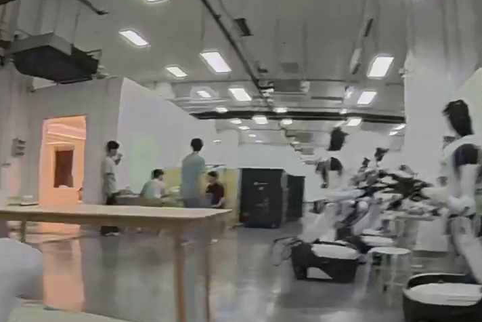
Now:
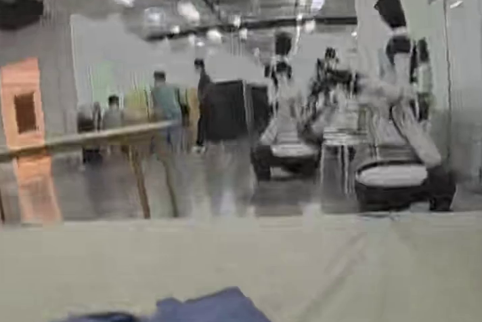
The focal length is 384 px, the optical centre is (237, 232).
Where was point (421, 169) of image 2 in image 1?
[476, 289]
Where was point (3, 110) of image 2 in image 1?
[42, 161]
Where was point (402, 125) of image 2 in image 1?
[459, 240]
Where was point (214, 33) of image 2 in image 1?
[260, 118]
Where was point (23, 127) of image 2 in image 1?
[59, 181]
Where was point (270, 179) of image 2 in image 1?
[307, 279]
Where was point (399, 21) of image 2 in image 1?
[466, 129]
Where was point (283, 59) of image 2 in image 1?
[335, 156]
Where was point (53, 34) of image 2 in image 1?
[103, 95]
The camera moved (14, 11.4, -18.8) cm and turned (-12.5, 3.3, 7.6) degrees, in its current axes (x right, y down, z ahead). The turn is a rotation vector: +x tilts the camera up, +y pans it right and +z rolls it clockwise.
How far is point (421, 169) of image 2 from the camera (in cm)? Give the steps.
Same point in image 1: (476, 289)
Lens distortion: too large to triangulate
Depth ≈ 237.1 cm
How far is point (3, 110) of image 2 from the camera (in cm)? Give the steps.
Same point in image 1: (42, 161)
Lens distortion: too large to triangulate
Depth ≈ 689.6 cm
